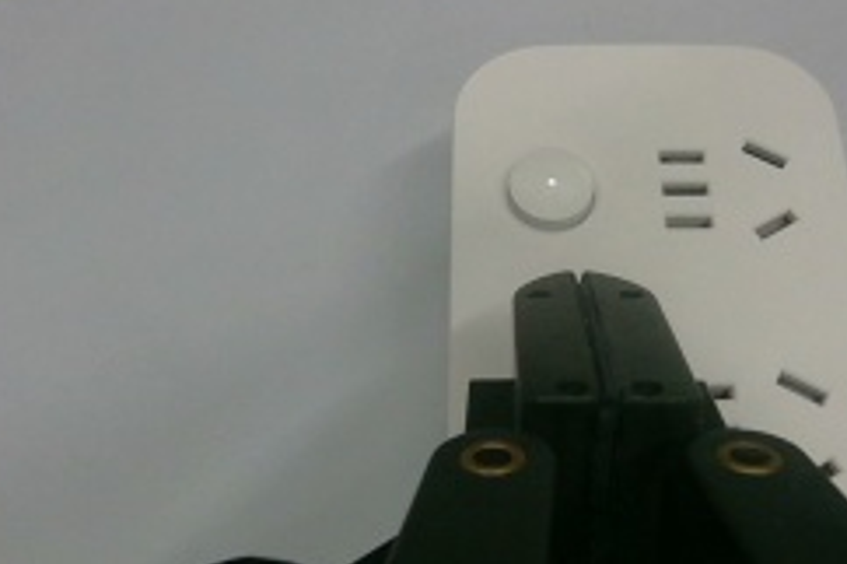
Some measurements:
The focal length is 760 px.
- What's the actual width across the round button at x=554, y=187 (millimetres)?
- 14 millimetres
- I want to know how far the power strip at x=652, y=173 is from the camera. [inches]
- 5.1 inches
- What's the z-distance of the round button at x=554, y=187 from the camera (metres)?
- 0.127 metres
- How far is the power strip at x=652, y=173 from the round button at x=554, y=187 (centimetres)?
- 1.7 centimetres
